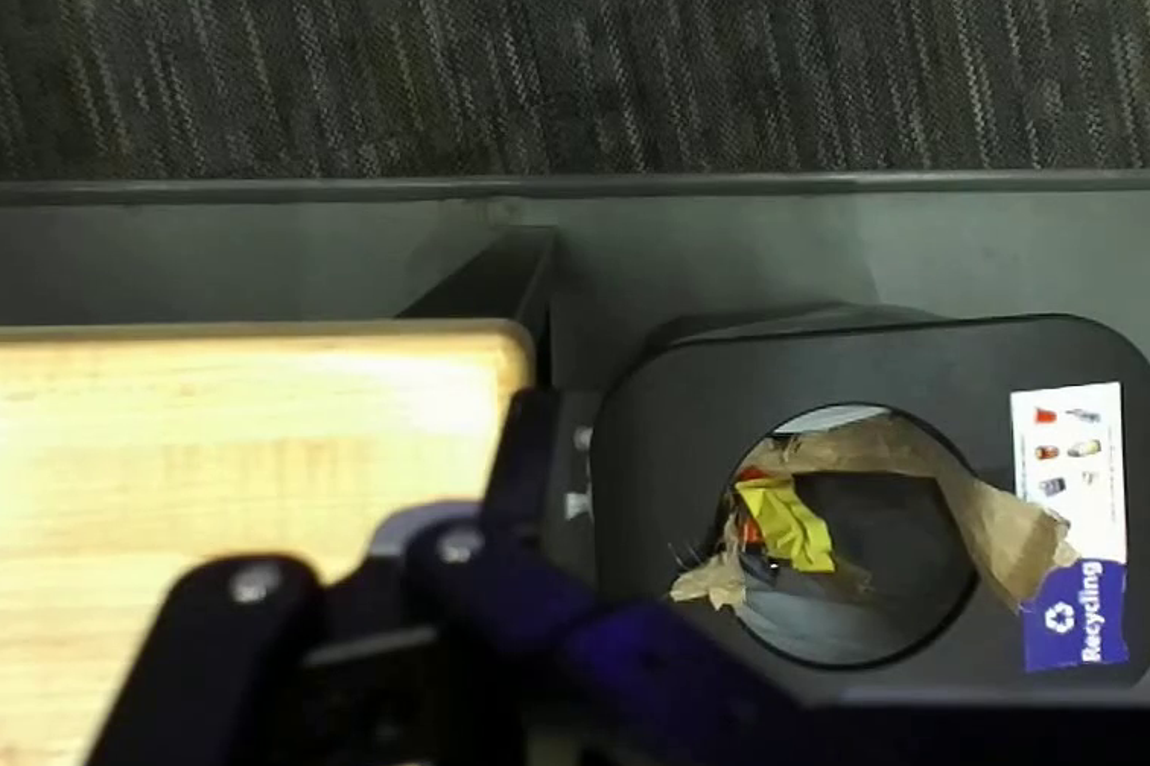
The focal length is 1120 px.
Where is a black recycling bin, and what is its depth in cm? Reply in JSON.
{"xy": [881, 362], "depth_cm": 78.7}
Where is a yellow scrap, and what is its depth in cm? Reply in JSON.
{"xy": [788, 526], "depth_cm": 90.9}
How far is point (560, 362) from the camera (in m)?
1.285
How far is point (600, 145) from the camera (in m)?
1.263
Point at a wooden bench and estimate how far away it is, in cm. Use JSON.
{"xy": [0, 449], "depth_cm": 28.5}
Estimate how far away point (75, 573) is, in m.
0.290
